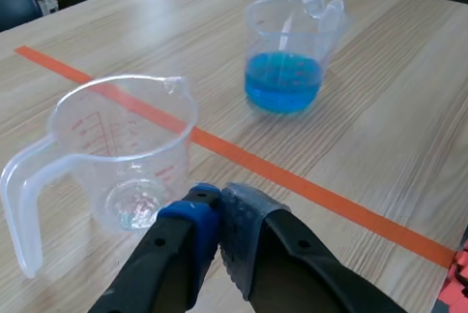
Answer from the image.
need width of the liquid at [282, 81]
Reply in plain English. The span of the liquid at [282, 81] from edge to edge is 2.8 inches.
